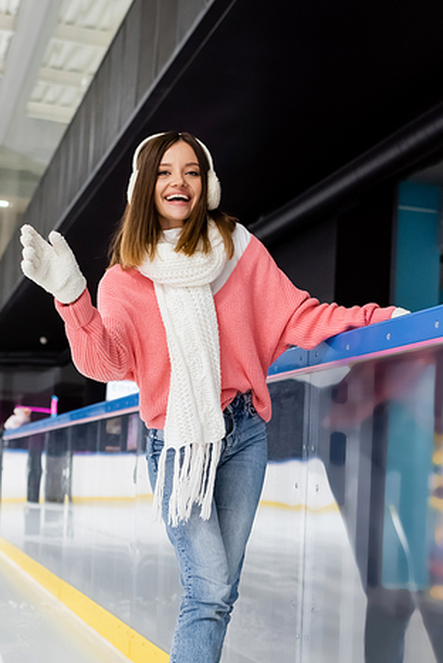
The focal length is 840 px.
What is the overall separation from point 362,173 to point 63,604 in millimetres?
3209

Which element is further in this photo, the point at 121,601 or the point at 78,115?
the point at 78,115

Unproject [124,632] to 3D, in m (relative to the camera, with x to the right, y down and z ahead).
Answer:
(-0.38, 1.19, 3.21)

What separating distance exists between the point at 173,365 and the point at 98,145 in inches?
197

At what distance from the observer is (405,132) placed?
508cm

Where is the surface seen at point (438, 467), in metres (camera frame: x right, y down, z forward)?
(0.36, 0.23, 1.40)

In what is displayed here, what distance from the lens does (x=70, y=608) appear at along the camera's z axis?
422cm

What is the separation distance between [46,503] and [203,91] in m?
2.68

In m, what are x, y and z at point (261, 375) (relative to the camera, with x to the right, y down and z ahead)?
(0.08, 0.09, 1.65)

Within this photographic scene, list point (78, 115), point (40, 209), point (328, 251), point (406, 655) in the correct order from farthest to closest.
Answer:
point (40, 209)
point (78, 115)
point (328, 251)
point (406, 655)

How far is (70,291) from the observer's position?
1.44 meters

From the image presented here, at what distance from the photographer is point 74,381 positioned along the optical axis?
542 inches

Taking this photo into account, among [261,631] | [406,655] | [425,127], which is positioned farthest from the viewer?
[425,127]

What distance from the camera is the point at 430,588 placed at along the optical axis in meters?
1.39

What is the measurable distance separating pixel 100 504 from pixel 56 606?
2.49ft

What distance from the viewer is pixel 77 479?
4424 millimetres

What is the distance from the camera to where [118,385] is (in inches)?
329

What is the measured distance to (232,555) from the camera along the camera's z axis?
5.27ft

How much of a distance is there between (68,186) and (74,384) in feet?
22.5

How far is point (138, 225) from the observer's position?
1619 millimetres

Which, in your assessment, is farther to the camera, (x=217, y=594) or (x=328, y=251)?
(x=328, y=251)

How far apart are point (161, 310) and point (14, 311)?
10.2 meters

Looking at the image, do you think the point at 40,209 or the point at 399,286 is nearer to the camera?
the point at 399,286
